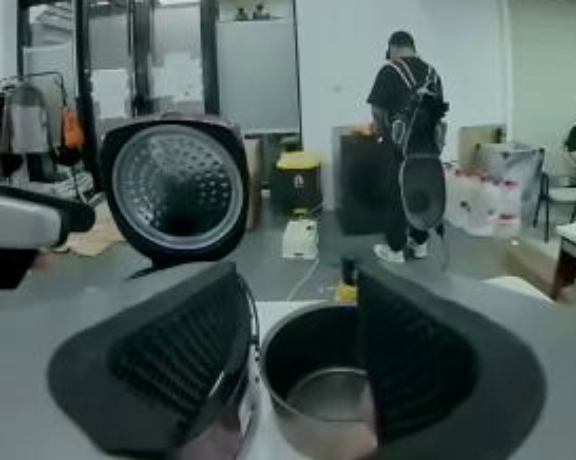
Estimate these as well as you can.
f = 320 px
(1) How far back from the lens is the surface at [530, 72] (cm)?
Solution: Roughly 277.3 centimetres from the viewpoint.
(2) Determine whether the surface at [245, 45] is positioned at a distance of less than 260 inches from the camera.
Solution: yes
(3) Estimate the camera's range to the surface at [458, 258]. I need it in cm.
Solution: Its depth is about 230.4 centimetres.
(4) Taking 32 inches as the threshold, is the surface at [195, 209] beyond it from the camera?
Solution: no
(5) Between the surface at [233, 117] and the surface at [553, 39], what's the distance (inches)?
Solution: That's roughly 155.3 inches.
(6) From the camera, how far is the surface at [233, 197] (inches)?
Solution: Maybe 21.8 inches.
